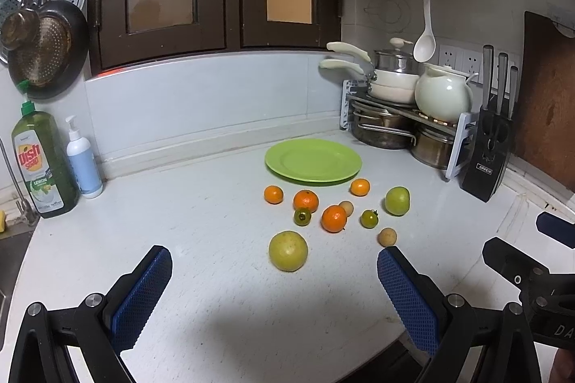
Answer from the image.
If the image were flipped so that up becomes down, which side of the green apple would the yellow-green round fruit seen at (288, 250) be on, left or right?
a: left
b: right
a: left

Rotate the picture 90 degrees clockwise: which edge, top or bottom, is the green apple now closer to?
a: top
b: bottom
b: bottom

In a horizontally flipped copy of this photo, which side would the pump bottle seen at (84, 161) be on compared with the yellow-green round fruit seen at (288, 250), right or left?
a: left
b: right
b: right

